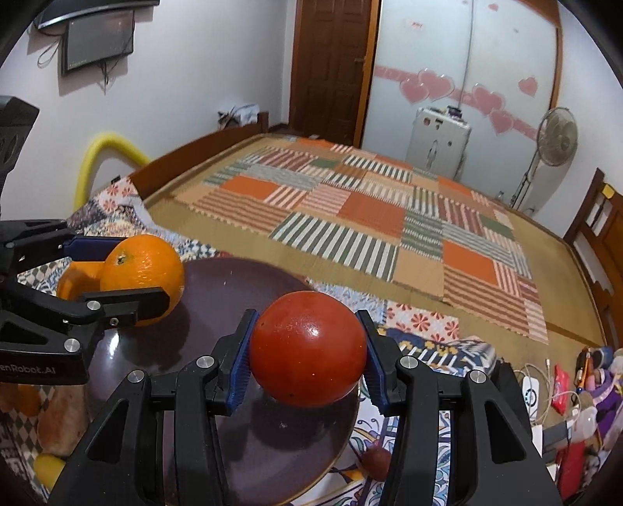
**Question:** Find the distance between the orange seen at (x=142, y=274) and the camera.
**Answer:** Roughly 4.6 in.

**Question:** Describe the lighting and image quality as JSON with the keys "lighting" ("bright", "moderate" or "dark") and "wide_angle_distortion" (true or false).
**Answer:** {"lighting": "bright", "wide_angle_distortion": true}

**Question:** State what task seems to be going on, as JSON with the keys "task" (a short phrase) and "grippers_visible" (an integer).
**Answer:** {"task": "picking up or placing produce at a plate", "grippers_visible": 2}

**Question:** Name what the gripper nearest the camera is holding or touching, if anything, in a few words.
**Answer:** a red tomato

